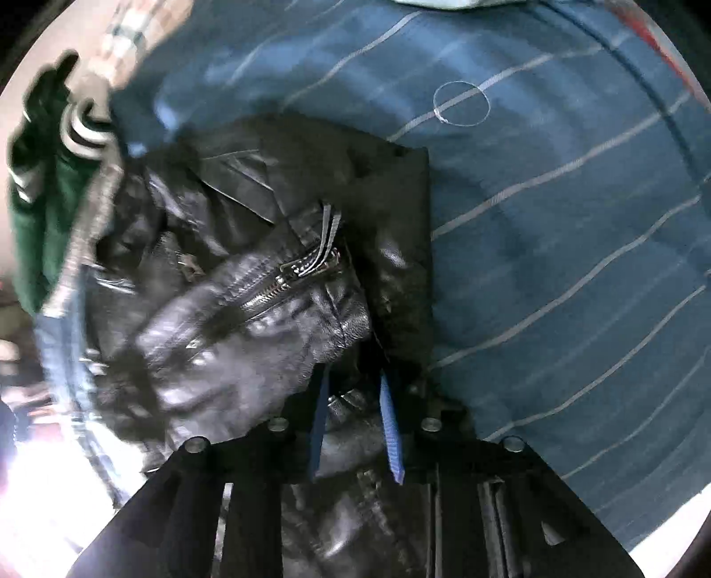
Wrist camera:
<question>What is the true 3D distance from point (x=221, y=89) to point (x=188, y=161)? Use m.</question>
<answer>0.064</answer>
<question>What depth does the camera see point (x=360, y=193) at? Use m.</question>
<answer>0.111</answer>
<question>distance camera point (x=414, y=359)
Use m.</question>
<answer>0.113</answer>
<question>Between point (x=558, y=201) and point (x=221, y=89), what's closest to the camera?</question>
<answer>point (x=558, y=201)</answer>
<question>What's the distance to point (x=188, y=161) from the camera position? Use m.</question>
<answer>0.132</answer>
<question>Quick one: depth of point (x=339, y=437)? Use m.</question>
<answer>0.117</answer>
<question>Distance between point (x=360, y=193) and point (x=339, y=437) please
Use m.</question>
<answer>0.111</answer>
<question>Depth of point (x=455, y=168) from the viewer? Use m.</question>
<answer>0.113</answer>
